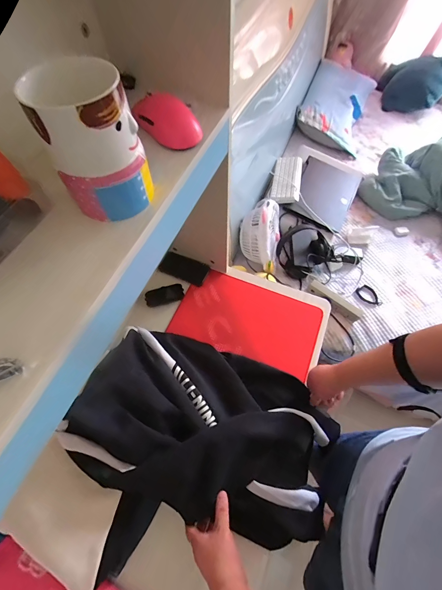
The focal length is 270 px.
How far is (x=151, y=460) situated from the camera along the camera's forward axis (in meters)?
0.52

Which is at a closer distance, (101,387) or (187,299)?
(101,387)

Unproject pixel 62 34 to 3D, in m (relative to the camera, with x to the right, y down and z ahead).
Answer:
(-0.247, -0.404, 0.426)

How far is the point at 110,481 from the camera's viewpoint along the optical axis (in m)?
0.48

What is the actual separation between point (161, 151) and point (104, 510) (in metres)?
0.60

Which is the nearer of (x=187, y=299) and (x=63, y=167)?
(x=63, y=167)

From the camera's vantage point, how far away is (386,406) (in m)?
1.22

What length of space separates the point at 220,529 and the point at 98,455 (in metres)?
0.25

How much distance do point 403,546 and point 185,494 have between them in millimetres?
382

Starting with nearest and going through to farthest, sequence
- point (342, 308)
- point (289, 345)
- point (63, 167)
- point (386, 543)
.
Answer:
point (63, 167) → point (386, 543) → point (289, 345) → point (342, 308)

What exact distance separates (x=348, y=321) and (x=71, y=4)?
1.07m

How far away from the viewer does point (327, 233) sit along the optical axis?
113.6cm

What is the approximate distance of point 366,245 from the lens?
4.011 feet

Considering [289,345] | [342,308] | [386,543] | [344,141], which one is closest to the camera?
[386,543]

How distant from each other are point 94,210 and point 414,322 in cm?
117.5

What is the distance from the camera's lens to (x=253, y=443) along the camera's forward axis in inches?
22.79

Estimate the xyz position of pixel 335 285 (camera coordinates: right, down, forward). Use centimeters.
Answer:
(46.3, -3.7, 110.8)

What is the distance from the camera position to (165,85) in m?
0.44

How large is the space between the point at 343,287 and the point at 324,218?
36.1 centimetres

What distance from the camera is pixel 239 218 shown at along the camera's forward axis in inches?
40.55

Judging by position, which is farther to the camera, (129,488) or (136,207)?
(129,488)

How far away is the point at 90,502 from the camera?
0.48 m

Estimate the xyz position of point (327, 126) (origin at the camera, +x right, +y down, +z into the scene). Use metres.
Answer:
(0.617, -0.968, 1.580)
